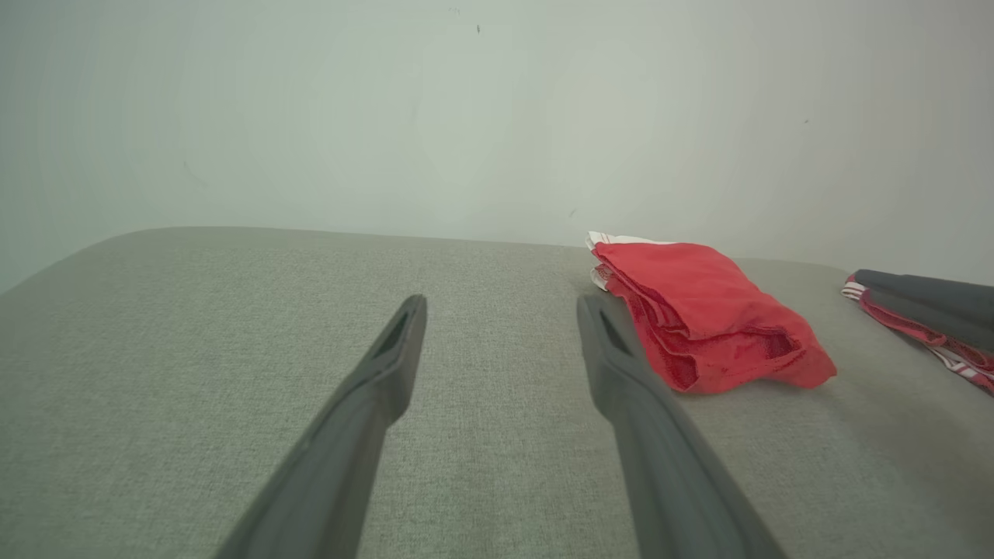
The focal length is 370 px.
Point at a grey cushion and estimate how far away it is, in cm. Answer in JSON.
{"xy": [188, 335], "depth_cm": 26.3}
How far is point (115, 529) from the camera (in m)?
0.155
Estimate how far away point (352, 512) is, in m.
0.063
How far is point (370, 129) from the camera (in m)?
0.541
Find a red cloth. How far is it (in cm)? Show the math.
Position in the image: (723, 338)
Edge pixels: (601, 243), (768, 377)
Apparent span = sqrt((768 - 601)**2 + (377 - 243)**2) = 214 px
Actual span ~ 16.7 cm
Distance from the camera = focal length * actual span / apparent span = 370 * 16.7 / 214 = 28.9 cm
